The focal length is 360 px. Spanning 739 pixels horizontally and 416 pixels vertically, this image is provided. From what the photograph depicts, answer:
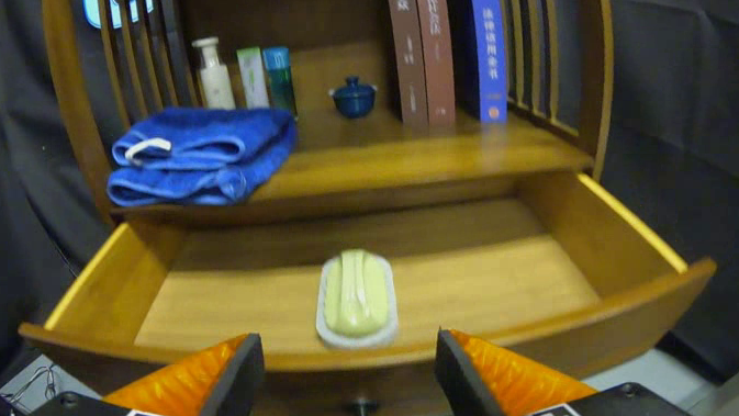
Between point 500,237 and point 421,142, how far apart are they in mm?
162

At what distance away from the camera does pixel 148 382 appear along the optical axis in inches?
3.39

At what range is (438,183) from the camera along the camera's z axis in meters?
0.323

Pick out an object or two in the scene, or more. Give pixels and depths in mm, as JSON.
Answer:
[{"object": "dark blue lidded cup", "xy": [355, 97], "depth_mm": 490}, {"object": "white dish", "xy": [355, 298], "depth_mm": 318}, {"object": "wooden drawer", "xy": [583, 225], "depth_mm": 326}, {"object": "white bottle", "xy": [213, 75], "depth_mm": 465}, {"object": "folded blue towel", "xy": [202, 156], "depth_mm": 320}, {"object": "countertop", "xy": [430, 158], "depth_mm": 365}]

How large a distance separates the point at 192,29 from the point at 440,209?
555mm

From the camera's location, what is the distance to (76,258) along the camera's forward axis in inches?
41.11

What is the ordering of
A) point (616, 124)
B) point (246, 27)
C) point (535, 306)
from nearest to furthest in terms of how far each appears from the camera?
point (535, 306) < point (246, 27) < point (616, 124)

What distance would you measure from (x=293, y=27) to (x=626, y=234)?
59.0 cm

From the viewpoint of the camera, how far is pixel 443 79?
0.442 meters

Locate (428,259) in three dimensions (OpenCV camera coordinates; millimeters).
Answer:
(66, 66, 392)

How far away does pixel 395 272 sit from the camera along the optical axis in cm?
38.0

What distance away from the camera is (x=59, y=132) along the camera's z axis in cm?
82.9

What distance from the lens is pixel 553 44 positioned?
0.339m

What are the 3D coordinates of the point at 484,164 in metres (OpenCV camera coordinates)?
(0.115, -0.049, 0.341)

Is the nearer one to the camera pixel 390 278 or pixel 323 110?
pixel 390 278

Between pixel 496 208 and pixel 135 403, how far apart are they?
470 millimetres

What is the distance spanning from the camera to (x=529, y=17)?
1.198 feet

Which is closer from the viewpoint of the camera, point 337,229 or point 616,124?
point 337,229
